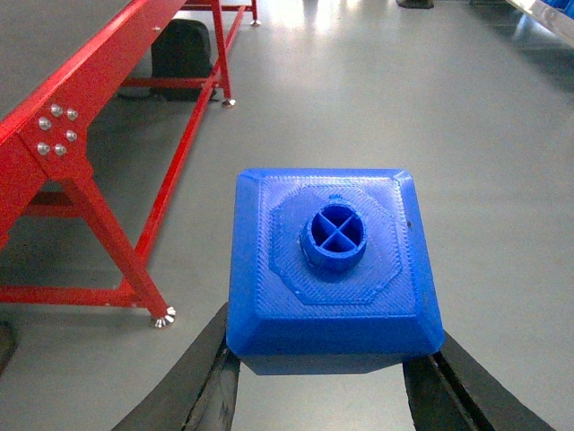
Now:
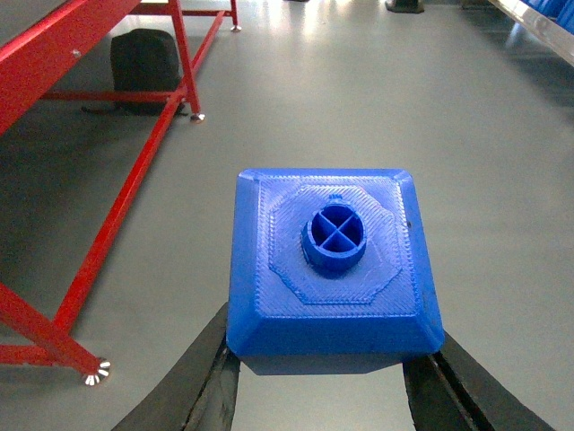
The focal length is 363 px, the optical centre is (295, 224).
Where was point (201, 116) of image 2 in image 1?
[232, 101]
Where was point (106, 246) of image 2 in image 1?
[163, 210]
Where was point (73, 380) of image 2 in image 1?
[144, 323]
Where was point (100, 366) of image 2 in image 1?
[167, 312]
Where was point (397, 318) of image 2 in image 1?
on the gripper
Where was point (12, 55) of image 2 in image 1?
[121, 28]
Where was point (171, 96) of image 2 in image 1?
[206, 82]
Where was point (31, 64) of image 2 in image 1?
[131, 37]
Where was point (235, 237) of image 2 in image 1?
on the gripper
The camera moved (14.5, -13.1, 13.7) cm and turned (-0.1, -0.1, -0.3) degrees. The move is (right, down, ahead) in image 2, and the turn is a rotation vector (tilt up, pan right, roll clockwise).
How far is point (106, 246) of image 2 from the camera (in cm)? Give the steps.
In image 1: (163, 210)
Lens distortion: small
With the camera's turn undone = (163, 210) rotated by (0.1, 0.1, 0.3) degrees = (164, 209)
Disparity in x = 164 - 106 = 58 px
Pixels from centre = 164 - 295 = -131 px
Depth = (focal length * move right - pixels from centre * move ahead) / disparity = (363 * 14.5 - (-131) * 13.7) / 58 = (5263.5 - (-1794.7)) / 58 = 7058.2 / 58 = 121.7 cm
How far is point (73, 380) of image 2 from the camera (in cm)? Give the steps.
In image 1: (144, 323)
Lens distortion: small
With the camera's turn undone = (144, 323) rotated by (0.1, 0.1, 0.3) degrees = (144, 321)
Disparity in x = 144 - 73 = 71 px
Pixels from centre = 144 - 295 = -151 px
Depth = (focal length * move right - pixels from centre * move ahead) / disparity = (363 * 14.5 - (-151) * 13.7) / 71 = (5263.5 - (-2068.7)) / 71 = 7332.2 / 71 = 103.3 cm
